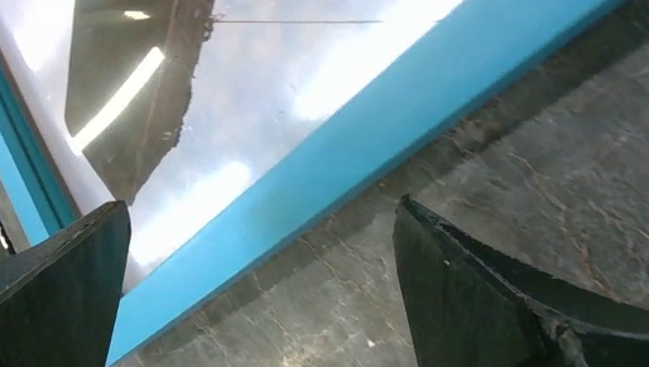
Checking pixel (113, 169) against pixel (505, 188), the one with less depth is pixel (505, 188).
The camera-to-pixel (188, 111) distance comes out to 0.213 m.
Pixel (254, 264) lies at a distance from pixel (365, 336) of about 0.047 m.
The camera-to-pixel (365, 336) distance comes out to 0.198 m.
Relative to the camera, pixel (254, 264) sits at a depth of 0.189 m.
